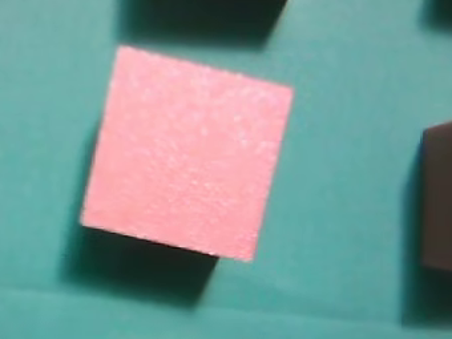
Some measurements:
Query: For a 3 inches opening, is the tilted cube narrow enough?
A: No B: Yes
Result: B
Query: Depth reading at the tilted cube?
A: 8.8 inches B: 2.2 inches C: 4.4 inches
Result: C
